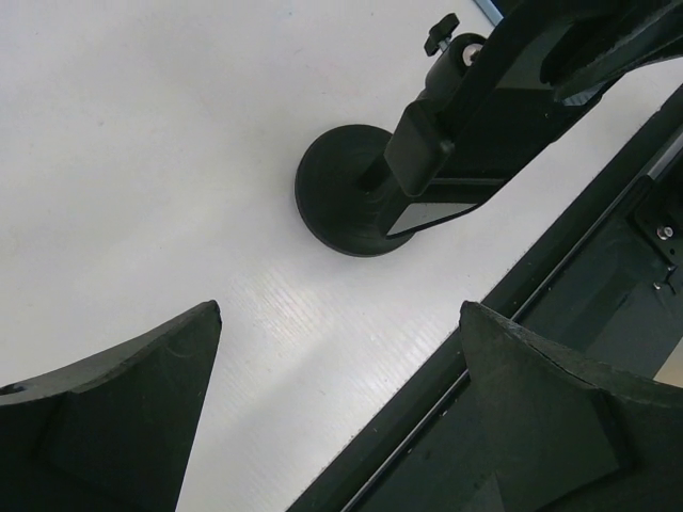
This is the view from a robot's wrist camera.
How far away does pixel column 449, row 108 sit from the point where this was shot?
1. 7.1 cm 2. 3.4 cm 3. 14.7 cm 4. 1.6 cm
3
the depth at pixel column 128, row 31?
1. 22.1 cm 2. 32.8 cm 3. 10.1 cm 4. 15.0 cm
2
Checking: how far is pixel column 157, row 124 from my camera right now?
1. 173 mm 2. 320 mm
2
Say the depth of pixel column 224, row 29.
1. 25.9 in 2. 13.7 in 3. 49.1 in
2
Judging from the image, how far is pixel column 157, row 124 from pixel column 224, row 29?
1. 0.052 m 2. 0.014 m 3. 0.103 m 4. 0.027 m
3
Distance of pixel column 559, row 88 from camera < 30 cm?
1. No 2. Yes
2
